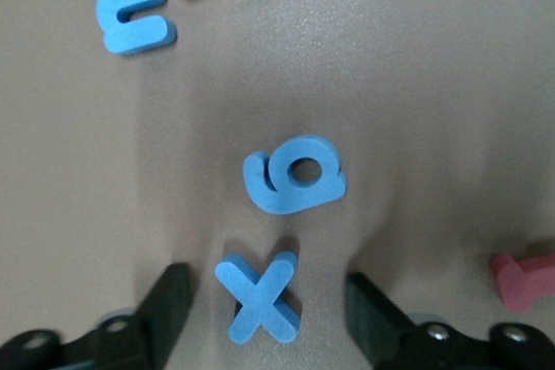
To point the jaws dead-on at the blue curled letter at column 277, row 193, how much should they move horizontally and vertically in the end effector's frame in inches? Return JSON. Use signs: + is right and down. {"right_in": 0.2, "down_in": -1.7}
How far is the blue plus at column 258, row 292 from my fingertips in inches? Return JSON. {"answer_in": 1.0}
